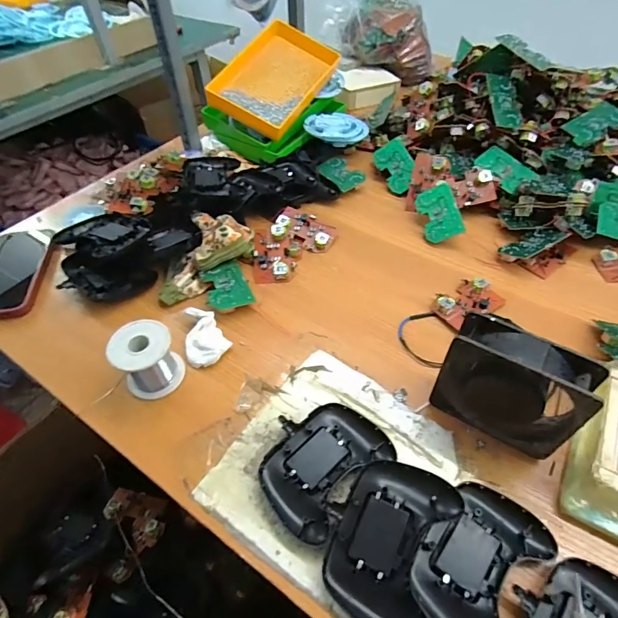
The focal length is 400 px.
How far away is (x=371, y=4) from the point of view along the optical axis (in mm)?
963

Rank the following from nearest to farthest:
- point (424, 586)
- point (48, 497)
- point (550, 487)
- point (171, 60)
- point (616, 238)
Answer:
point (424, 586) → point (550, 487) → point (616, 238) → point (171, 60) → point (48, 497)

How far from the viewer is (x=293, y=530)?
0.344 metres

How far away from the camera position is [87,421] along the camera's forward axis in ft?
1.388

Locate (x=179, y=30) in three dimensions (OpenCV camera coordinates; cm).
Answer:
(-40.1, -86.4, 125.9)

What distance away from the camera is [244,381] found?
0.455 metres

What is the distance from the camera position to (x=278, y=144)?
2.358 feet

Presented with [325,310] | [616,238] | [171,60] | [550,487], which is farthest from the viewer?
[171,60]

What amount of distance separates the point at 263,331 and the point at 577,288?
432 millimetres

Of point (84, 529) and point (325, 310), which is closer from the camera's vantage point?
point (325, 310)

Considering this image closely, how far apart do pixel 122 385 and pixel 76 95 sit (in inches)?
35.59

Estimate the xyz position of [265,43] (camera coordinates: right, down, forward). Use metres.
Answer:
(-0.084, -0.509, 0.778)

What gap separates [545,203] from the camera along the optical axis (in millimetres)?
574

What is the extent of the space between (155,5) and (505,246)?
616mm

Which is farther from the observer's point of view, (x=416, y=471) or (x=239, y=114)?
(x=239, y=114)

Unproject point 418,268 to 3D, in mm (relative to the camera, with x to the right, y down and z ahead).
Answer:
(157, -58, 570)

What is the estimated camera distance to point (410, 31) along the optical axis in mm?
881

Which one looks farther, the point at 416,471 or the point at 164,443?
the point at 164,443

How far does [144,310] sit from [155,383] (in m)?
0.134

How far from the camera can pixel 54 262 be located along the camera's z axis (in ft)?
1.925

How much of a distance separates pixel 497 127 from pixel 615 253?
0.261 m

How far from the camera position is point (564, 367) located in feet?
1.091

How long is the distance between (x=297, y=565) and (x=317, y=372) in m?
0.191
